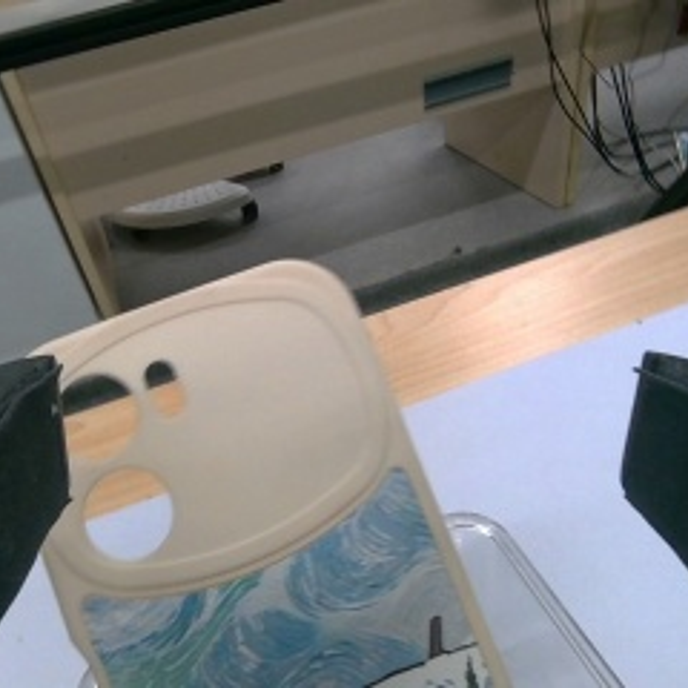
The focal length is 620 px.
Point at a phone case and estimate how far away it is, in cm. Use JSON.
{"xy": [270, 485], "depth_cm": 13.2}
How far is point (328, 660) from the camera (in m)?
0.13
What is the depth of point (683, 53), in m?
1.47
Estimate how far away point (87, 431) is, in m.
0.33
